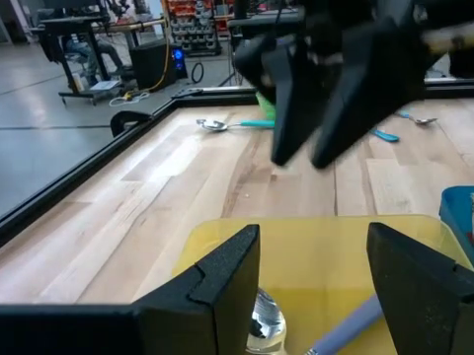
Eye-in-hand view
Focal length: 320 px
Estimate the left/right move needed to align the gripper with the teal handle at pixel <391, 138>. Say it as you would aloud.
Right sixteen centimetres

How far forward along the gripper's axis does the teal handle at pixel <391, 138> sit relative to the gripper's fingertips? Say it as you would aloud.
Forty-one centimetres

How much should the hand move in the plane normal to the approach direction to point right at the yellow tray at pixel <316, 279>? Say it as you would aloud.
Right two centimetres, down twelve centimetres

